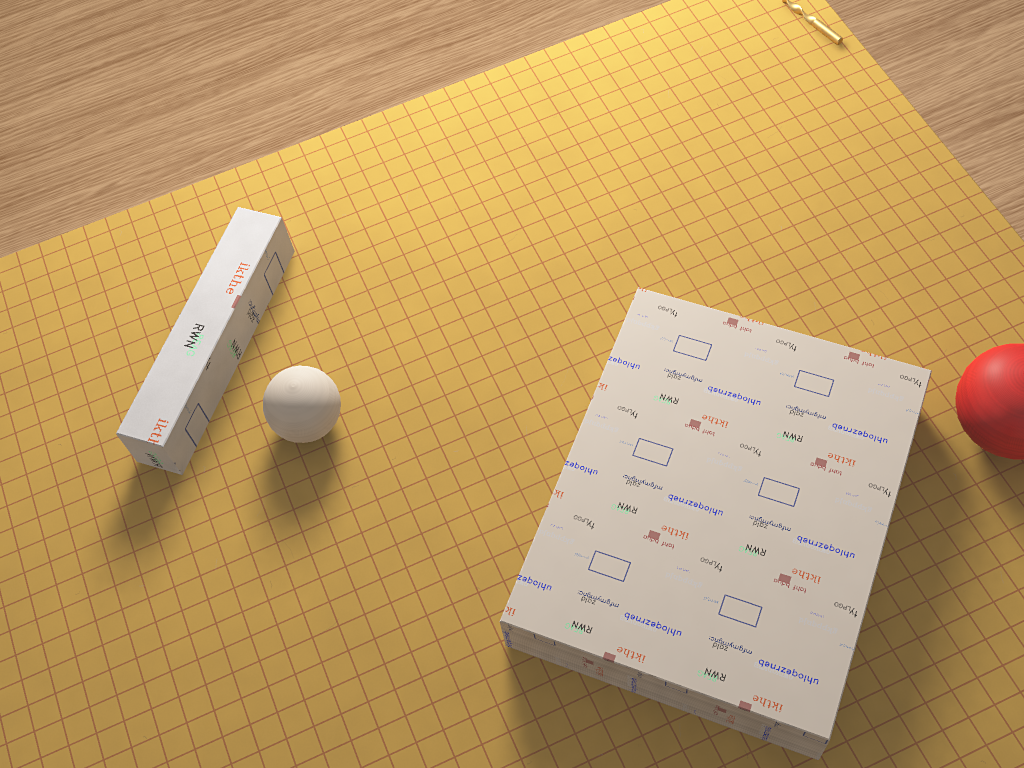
- Report the depth difference of the box at (207,342) with respect to the spot at (734,624).
- The box at (207,342) is farther by 13.4 centimeters.
- Straight-line distance, the spot at (934,429) to the box at (207,342)?
- About 51.2 centimeters, straight-line.
- What's the range from the camera to the ball at (301,404)?
- Around 86.2 centimeters.
- How far would I have to move to get from the ball at (301,404) to the spot at (733,355) in a straight line?
- It comes to 29.5 centimeters.
- What's the z-distance of the spot at (733,355) from the camera?
- The spot at (733,355) sits about 85.6 centimeters away.
- Checking: how far is the spot at (681,397) from the spot at (734,624)?
- 15.9 centimeters
